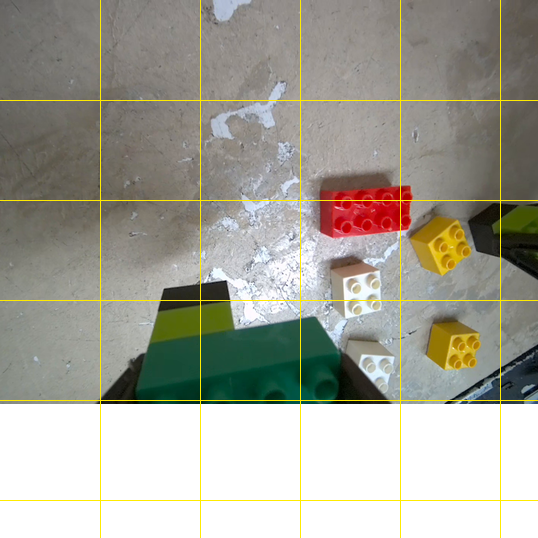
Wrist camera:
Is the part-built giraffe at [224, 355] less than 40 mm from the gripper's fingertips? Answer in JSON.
{"result": true}
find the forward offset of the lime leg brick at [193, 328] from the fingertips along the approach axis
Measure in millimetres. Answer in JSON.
{"result_mm": 8}
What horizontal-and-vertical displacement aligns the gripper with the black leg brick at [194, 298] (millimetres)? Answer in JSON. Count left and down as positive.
{"left_mm": 24, "down_mm": -6}
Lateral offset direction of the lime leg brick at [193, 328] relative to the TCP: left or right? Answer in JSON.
{"result": "left"}
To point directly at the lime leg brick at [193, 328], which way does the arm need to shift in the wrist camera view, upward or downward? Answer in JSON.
{"result": "up"}
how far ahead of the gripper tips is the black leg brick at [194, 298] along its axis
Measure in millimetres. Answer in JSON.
{"result_mm": 29}
